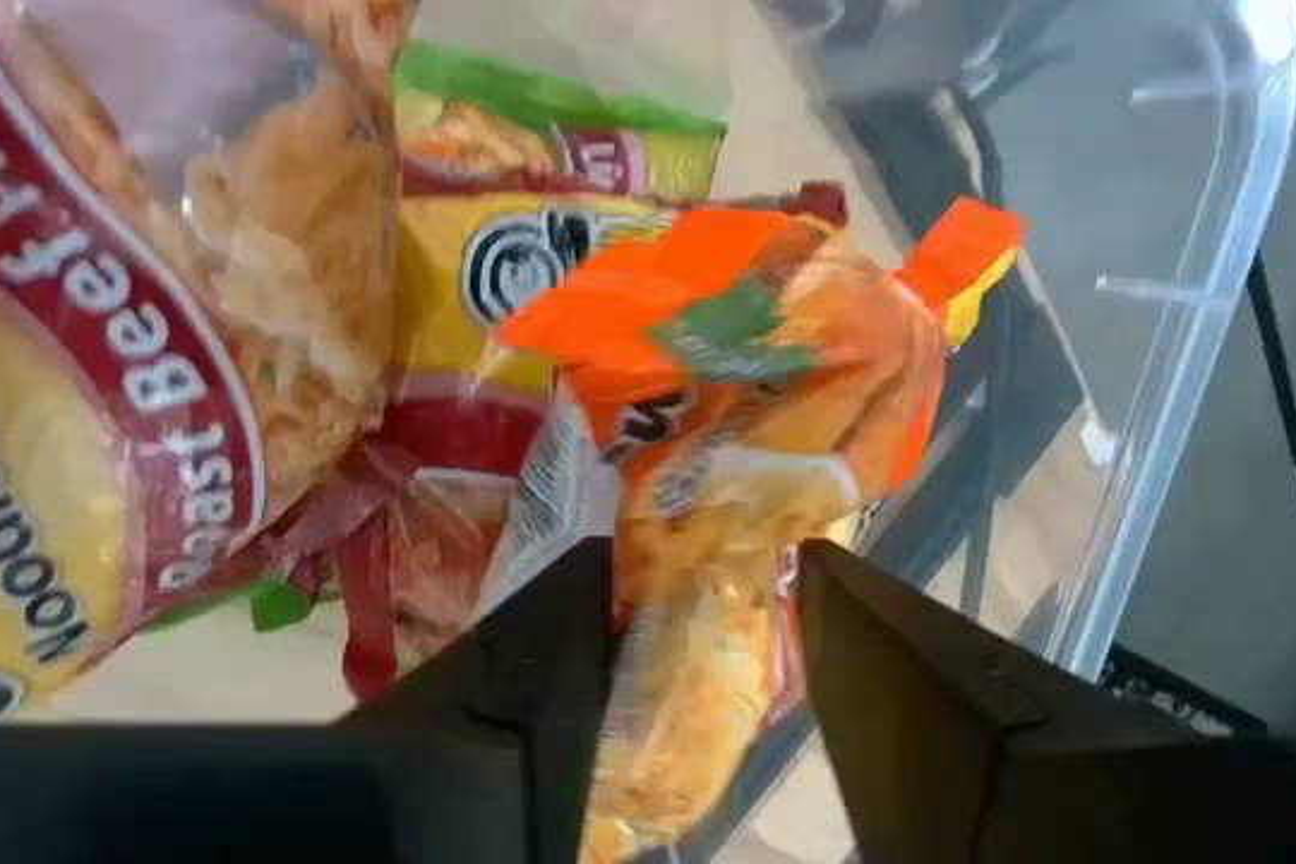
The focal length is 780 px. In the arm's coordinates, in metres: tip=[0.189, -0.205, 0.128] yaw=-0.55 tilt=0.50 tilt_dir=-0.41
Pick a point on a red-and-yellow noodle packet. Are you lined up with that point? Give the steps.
Red-and-yellow noodle packet: at (85, 409)
Going straight down, the gripper lands at: (708, 569)
Gap right in the image ≈ -0.073 m
Gap up in the image ≈ 0.023 m
Image right, in the arm's axes = (cos(yaw), sin(yaw)) = (cos(-0.55), sin(-0.55)) = (0.853, -0.523)
Image up, in the arm's axes = (-sin(yaw), cos(yaw)) = (0.523, 0.853)
Move = gap right * image right + gap up * image up = -0.073 * (0.853, -0.523) + 0.023 * (0.523, 0.853) = (-0.050, 0.058) m
New position = tip + move = (0.189, -0.205) + (-0.050, 0.058) = (0.139, -0.147) m
Length of the move = sqrt((-0.050)^2 + 0.058^2) = 0.077 m
Lined up (within 0.02 m)? 0.077 >= 0.02, so no
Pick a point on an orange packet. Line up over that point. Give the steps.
Orange packet: at (754, 409)
Going straight down, the gripper lands at: (708, 569)
Gap right in the image ≈ 0.000 m
Gap up in the image ≈ 0.025 m
Image right, in the arm's axes = (cos(yaw), sin(yaw)) = (cos(-0.55), sin(-0.55)) = (0.853, -0.523)
Image up, in the arm's axes = (-sin(yaw), cos(yaw)) = (0.523, 0.853)
Move = gap right * image right + gap up * image up = 0.000 * (0.853, -0.523) + 0.025 * (0.523, 0.853) = (0.013, 0.021) m
New position = tip + move = (0.189, -0.205) + (0.013, 0.021) = (0.202, -0.184) m
Length of the move = sqrt(0.013^2 + 0.021^2) = 0.025 m
Lined up before moving (within 0.02 m)? 0.025 >= 0.02, so no
